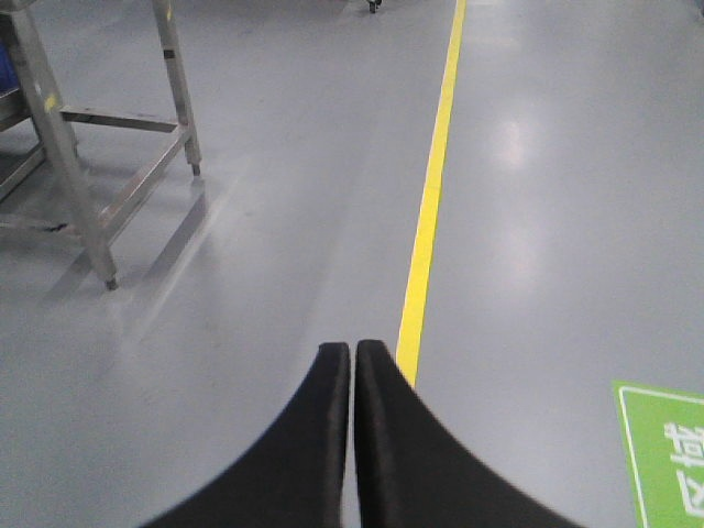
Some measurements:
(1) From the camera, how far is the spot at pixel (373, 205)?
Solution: 180.7 centimetres
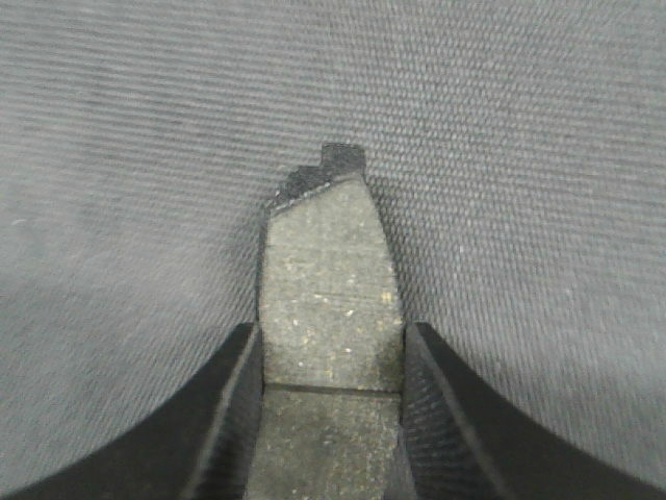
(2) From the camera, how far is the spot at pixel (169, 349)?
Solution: 15.0 centimetres
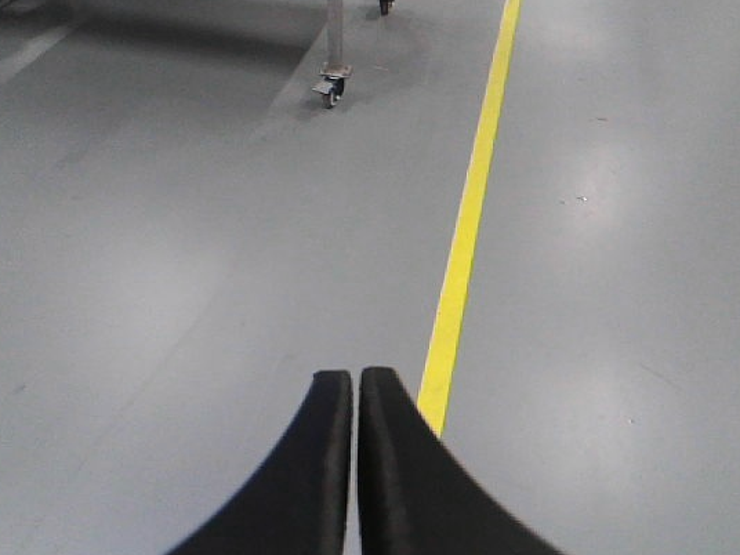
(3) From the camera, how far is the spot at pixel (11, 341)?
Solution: 138.3 centimetres
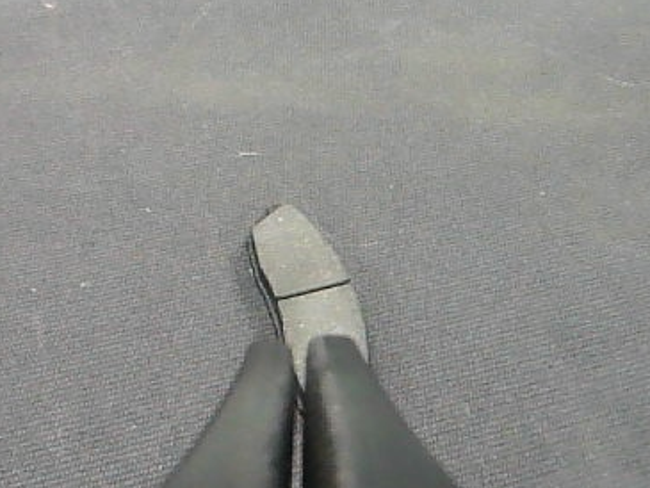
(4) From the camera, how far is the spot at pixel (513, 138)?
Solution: 44.7 centimetres
